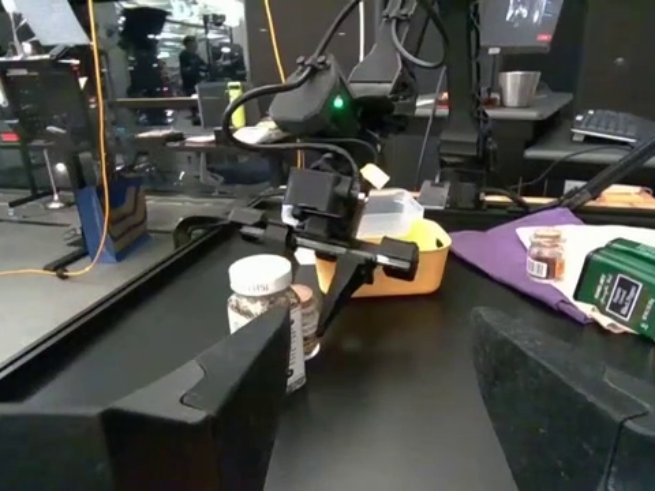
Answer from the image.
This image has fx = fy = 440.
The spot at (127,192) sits 293.1cm from the camera.
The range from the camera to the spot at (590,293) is 44.0cm.
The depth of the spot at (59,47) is 227.6cm.
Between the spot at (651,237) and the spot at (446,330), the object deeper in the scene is the spot at (651,237).
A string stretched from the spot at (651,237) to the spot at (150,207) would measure 358.3cm.
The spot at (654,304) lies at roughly 39.2cm from the camera.
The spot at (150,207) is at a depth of 362.6cm.
